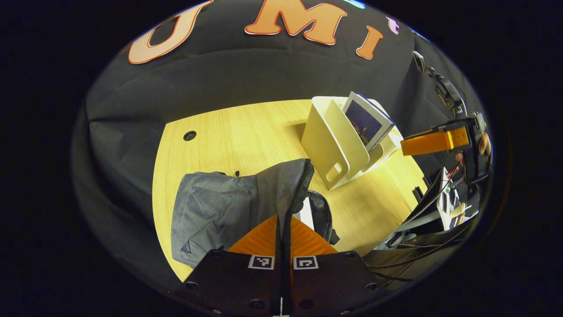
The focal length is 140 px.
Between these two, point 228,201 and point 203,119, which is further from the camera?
point 203,119

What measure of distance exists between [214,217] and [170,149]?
39.3 centimetres

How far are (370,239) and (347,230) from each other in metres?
0.11

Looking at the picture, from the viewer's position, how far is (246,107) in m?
0.63

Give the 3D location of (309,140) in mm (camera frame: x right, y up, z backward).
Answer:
(95, 79, -452)

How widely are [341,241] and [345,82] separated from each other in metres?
0.85

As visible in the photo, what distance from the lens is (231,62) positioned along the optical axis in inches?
14.53

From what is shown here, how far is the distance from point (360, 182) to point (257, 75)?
62.2 centimetres

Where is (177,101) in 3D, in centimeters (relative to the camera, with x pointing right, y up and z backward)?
(-44.4, 28.7, -42.6)

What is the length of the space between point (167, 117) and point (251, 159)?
488 mm

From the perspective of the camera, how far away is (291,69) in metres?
0.48

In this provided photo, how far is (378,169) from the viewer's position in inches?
19.62

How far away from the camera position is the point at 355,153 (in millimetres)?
377

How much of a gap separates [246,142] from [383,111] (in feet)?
1.91

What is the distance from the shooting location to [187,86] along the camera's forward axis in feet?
1.27

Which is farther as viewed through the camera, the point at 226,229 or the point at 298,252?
the point at 226,229

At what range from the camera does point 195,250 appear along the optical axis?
0.687 ft

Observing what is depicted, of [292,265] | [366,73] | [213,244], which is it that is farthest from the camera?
[366,73]

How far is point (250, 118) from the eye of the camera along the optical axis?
577 millimetres

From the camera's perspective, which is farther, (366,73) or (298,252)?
(366,73)

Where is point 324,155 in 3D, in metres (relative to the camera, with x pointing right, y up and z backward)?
(0.126, 0.019, -0.392)

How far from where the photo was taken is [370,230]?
344mm

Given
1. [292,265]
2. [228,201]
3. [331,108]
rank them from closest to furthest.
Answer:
[292,265] < [228,201] < [331,108]
